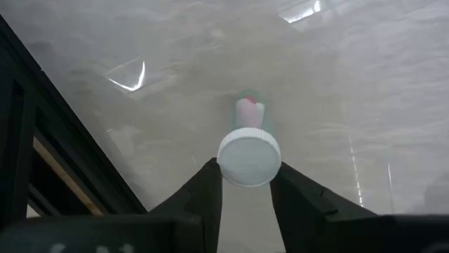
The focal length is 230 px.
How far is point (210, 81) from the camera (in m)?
0.143
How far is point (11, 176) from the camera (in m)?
0.112
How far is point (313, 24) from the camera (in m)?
0.123
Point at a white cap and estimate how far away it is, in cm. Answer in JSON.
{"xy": [248, 157], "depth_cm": 8.9}
